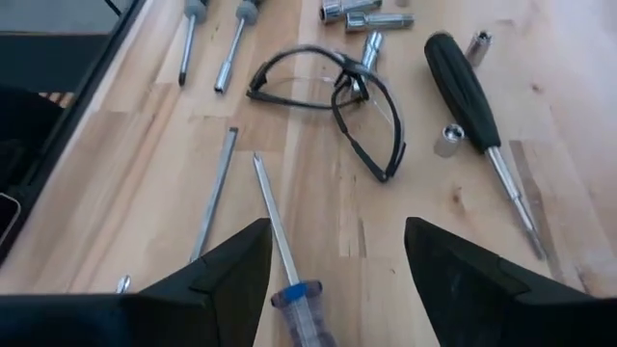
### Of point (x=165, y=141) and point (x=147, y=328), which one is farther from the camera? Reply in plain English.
Point (x=165, y=141) lies farther out.

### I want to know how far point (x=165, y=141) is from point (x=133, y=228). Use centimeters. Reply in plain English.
I get 7.7 cm.

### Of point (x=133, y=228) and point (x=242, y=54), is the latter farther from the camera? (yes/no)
yes

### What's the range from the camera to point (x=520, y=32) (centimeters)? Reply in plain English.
It's roughly 31.1 cm from the lens.

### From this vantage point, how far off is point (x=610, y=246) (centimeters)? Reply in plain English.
Roughly 20.2 cm.

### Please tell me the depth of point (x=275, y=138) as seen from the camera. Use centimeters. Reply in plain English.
That's 25.5 cm.

